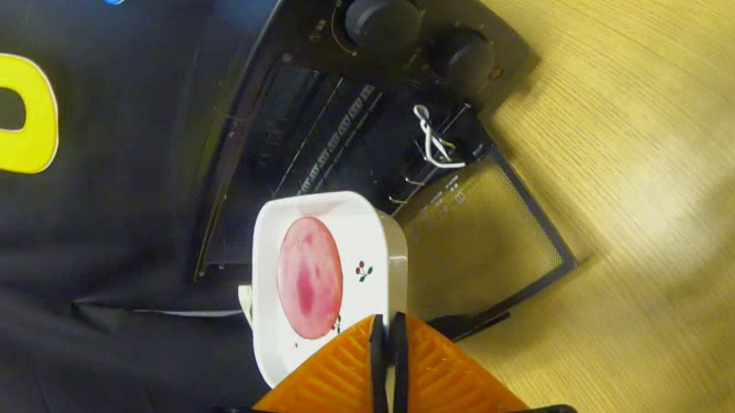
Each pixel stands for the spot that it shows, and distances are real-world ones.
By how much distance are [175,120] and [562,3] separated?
65.7 centimetres

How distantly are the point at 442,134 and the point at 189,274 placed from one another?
248 millimetres

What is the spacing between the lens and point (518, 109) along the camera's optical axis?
0.816ft

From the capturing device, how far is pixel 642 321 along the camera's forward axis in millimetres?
157

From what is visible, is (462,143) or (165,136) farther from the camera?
(165,136)

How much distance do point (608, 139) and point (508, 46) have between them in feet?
0.32

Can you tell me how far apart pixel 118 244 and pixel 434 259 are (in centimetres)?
79.5

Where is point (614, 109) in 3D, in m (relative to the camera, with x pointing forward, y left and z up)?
(0.186, -0.162, 0.070)

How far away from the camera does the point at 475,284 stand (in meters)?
0.27

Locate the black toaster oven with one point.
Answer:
(301, 100)

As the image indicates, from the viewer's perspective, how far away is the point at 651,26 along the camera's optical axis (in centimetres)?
15.2

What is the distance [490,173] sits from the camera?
0.27 metres

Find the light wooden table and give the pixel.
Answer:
(713, 133)

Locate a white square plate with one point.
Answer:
[324,283]

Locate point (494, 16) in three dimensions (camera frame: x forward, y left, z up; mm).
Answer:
(172, -73, 127)

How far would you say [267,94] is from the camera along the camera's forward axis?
0.17 meters

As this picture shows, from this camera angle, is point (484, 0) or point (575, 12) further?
point (484, 0)

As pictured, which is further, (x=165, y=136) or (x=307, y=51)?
(x=165, y=136)

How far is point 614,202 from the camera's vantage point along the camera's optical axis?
18.8 cm

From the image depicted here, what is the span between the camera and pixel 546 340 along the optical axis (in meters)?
0.21
